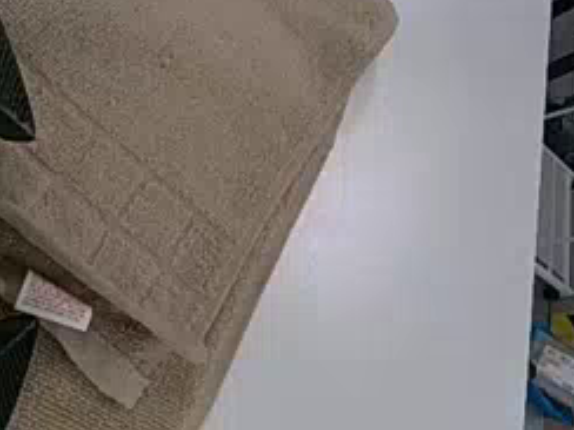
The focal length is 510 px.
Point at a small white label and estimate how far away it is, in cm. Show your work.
Pixel: (45, 301)
Edges: (23, 290), (91, 316)
Size in the image = sqrt((91 - 23)^2 + (316 - 290)^2) = 73 px
Actual size: about 2.7 cm
Distance = focal length * actual size / size in the image = 510 * 2.7 / 73 = 18.9 cm
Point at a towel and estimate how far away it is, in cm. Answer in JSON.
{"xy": [198, 48], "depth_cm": 25.5}
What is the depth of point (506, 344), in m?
0.370
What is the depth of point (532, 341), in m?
1.741
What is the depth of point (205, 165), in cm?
24.4
